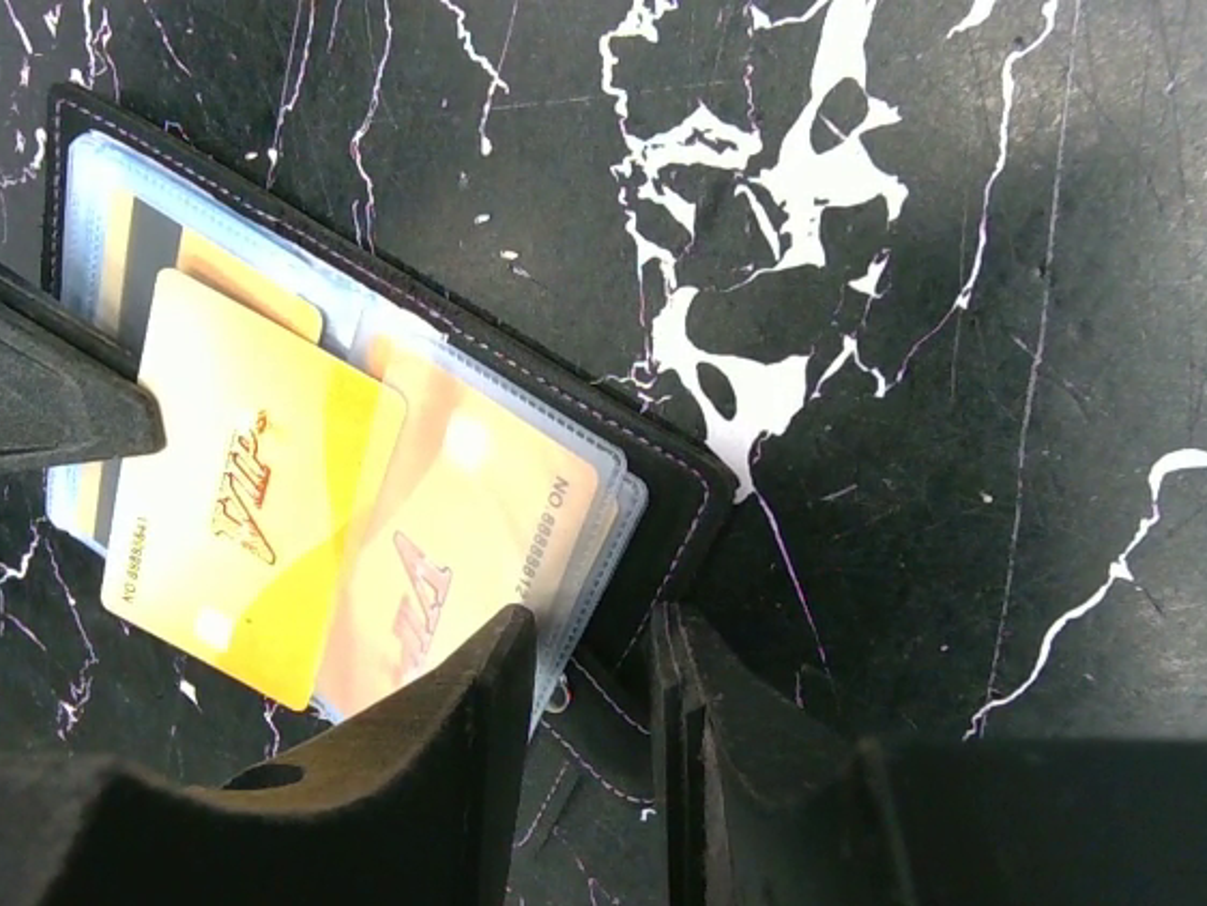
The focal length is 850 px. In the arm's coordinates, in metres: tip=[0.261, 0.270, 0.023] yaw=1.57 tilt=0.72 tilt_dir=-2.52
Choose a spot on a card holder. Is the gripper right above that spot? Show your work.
Card holder: pixel (690, 484)
Where the gripper would land: (595, 615)
Offset right in the image ≈ 0.015 m
Offset up in the image ≈ 0.025 m
Image right, in the arm's axes = (cos(yaw), sin(yaw)) = (cos(1.57), sin(1.57)) = (0.001, 1.000)
Image up, in the arm's axes = (-sin(yaw), cos(yaw)) = (-1.000, 0.001)
Move = offset right × image right + offset up × image up = 0.015 × (0.001, 1.000) + 0.025 × (-1.000, 0.001) = (-0.025, 0.015) m
New position = tip + move = (0.261, 0.270) + (-0.025, 0.015) = (0.236, 0.285) m
Distance to move = √((-0.025)² + 0.015²) = 0.029 m
Lined up (within 0.02 m)? 0.029 ≥ 0.02, so no
